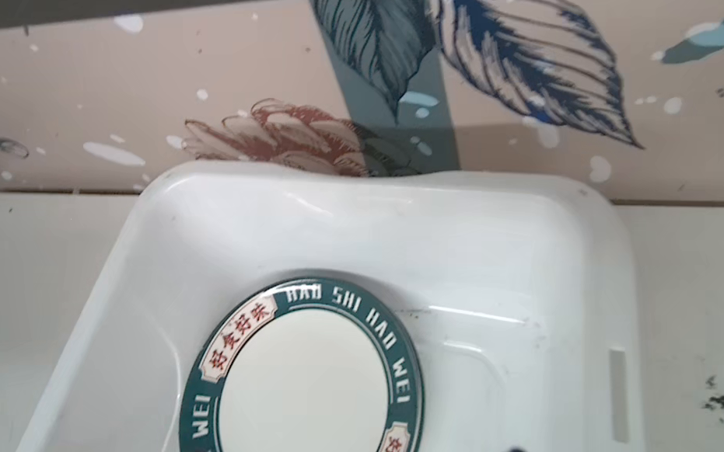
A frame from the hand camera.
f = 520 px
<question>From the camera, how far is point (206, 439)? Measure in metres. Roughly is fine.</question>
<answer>0.40</answer>
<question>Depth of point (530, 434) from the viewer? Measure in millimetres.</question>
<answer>372</answer>
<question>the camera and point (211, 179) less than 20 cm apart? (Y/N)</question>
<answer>N</answer>
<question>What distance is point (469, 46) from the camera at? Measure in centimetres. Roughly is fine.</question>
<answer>36</answer>
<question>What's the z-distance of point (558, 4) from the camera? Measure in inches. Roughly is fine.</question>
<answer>13</answer>
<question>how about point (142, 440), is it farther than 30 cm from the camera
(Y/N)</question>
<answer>Y</answer>
